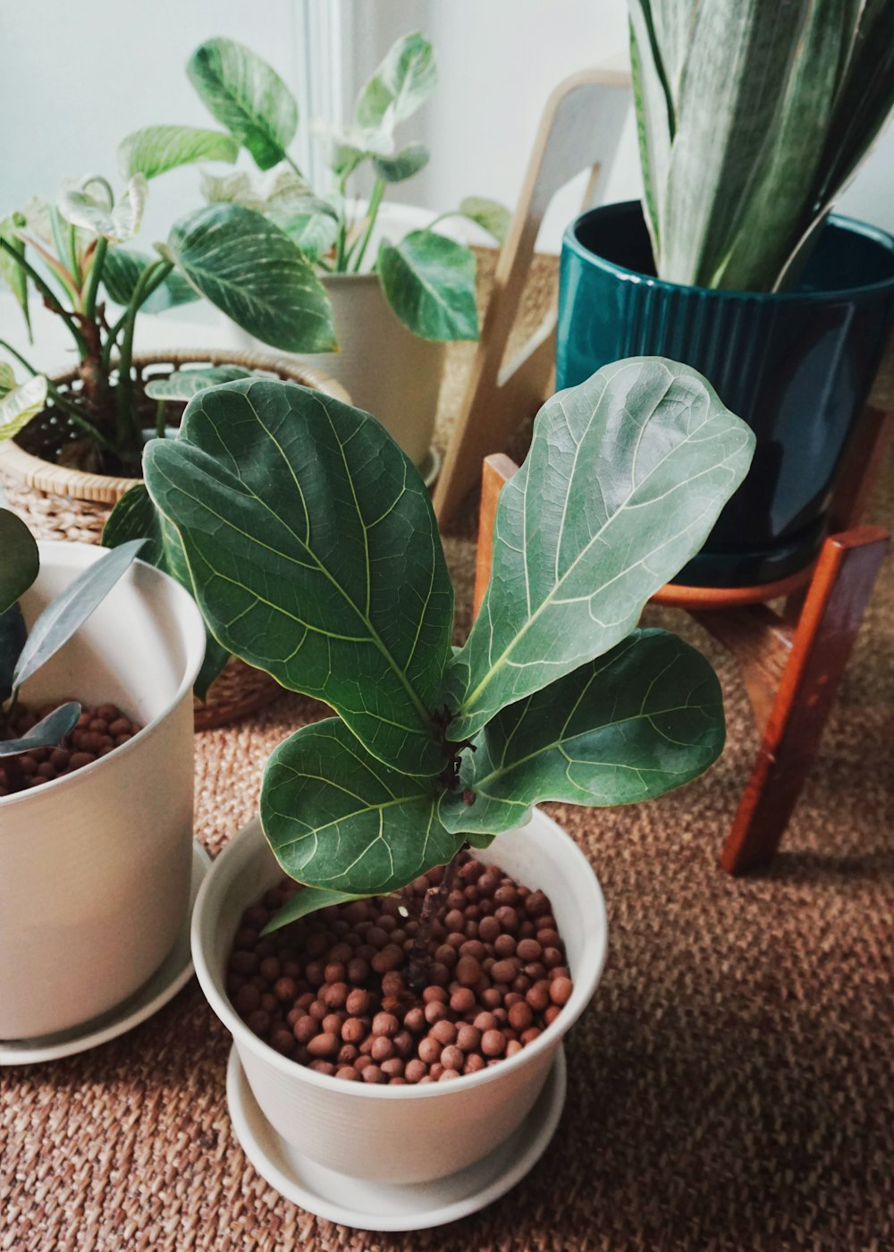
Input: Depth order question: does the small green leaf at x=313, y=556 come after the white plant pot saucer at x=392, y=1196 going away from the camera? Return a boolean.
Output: false
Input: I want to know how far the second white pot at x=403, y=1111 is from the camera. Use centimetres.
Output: about 54.4 centimetres
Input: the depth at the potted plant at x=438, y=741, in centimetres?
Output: about 54.7 centimetres
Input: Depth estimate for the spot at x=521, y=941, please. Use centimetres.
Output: about 62.1 centimetres
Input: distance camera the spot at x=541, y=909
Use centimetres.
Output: about 63.4 centimetres
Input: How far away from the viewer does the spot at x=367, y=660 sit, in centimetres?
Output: about 52.5 centimetres
